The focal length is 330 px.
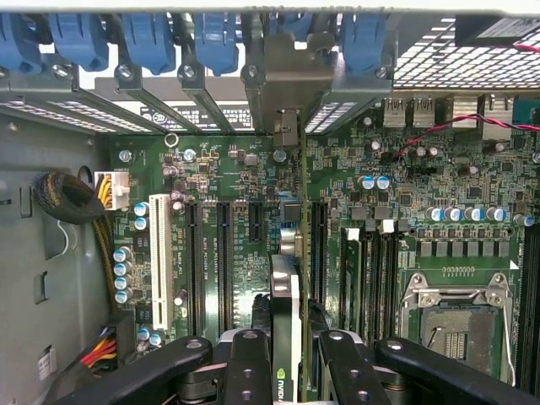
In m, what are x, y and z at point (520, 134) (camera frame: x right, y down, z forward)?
(0.165, -0.047, 0.216)

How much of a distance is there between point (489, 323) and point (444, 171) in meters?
0.109

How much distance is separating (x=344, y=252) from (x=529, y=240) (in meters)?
0.124

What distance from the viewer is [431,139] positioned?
8.42 inches

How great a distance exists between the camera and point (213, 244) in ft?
0.721

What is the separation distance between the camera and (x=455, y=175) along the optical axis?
0.217 meters

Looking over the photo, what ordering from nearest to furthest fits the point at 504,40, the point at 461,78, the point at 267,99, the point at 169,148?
the point at 504,40, the point at 267,99, the point at 461,78, the point at 169,148

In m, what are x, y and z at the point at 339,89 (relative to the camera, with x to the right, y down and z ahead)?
(0.023, -0.038, 0.107)

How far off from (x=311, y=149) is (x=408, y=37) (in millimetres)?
107

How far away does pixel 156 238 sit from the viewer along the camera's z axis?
8.19 inches

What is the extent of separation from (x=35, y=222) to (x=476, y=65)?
213 millimetres

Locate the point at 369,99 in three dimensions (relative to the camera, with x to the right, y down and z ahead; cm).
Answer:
(3.5, -3.8, 11.8)

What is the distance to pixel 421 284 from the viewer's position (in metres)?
0.222

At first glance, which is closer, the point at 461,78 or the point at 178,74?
the point at 178,74

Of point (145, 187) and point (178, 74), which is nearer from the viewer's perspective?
point (178, 74)

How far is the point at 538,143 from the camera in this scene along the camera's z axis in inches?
8.52

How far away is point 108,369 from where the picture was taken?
0.660 feet

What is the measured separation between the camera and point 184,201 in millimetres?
216

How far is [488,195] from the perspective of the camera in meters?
0.218

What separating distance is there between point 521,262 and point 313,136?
0.166 meters

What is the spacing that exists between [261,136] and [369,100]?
4.11 inches

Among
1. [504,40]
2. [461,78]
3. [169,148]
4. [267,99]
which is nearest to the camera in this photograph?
[504,40]

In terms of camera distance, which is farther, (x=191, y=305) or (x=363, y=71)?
(x=191, y=305)
